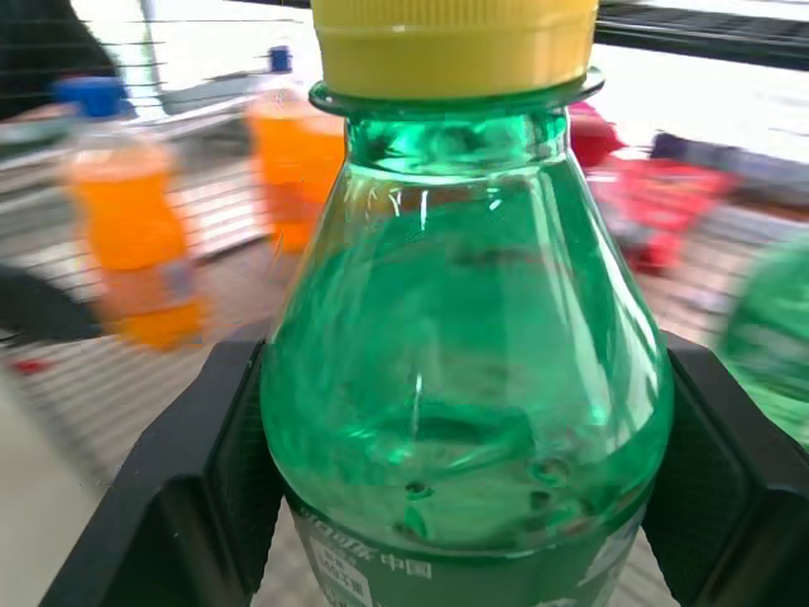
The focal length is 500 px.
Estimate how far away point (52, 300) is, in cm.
17.3
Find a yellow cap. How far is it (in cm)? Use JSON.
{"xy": [406, 51], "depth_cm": 5.3}
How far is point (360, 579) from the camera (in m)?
0.065
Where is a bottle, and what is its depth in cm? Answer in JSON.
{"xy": [116, 165], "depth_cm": 26.6}
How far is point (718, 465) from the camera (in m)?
0.062
